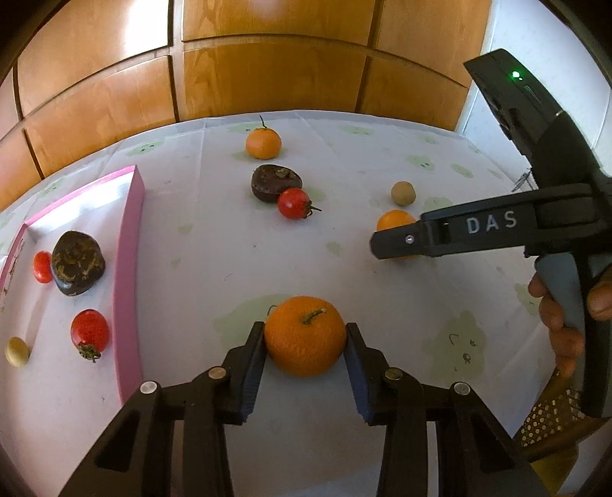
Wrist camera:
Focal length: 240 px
<question>Depth to the pink-walled tray seen at x=128, y=268, please.
a: 124 millimeters b: 201 millimeters</question>
<answer>a</answer>
<question>Where along the depth axis is the spot at x=421, y=186, counting from the camera?
a: 260 millimeters b: 545 millimeters</question>
<answer>a</answer>
<question>For this image, determine the depth of the red tomato seen at x=293, y=203.
a: 177 millimeters b: 46 millimeters c: 90 millimeters d: 350 millimeters</question>
<answer>a</answer>
<question>How distant is the pink-walled tray seen at x=128, y=268 from the small tan fruit seen at x=402, y=193?
a: 408 millimeters b: 145 millimeters c: 244 millimeters</question>
<answer>c</answer>
<question>Tell me if the small tan fruit seen at x=402, y=193 is farther away than the table seen at x=214, y=245.
a: Yes b: No</question>
<answer>a</answer>
